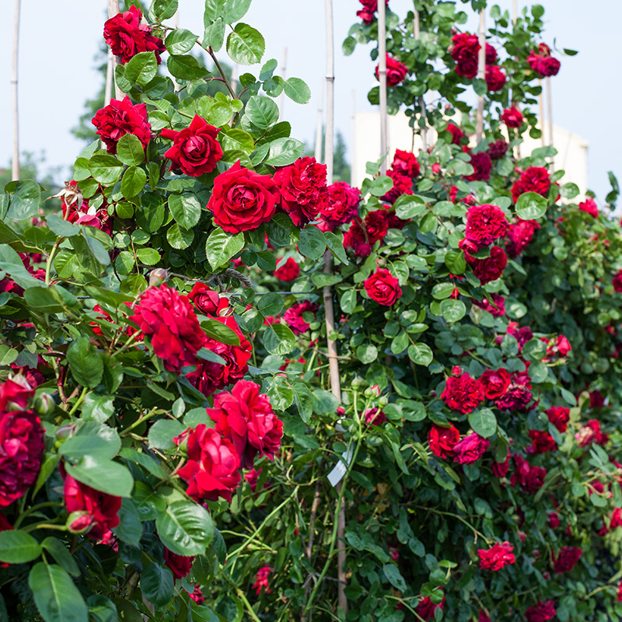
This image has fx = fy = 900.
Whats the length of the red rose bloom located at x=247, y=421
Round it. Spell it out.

Nine centimetres

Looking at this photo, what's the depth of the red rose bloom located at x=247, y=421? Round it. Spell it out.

Ninety-eight centimetres

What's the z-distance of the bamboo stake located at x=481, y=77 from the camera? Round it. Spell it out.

Two hundred fifty-eight centimetres

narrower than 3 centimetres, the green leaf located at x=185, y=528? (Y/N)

N

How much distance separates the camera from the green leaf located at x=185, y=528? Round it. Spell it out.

Ninety-one centimetres

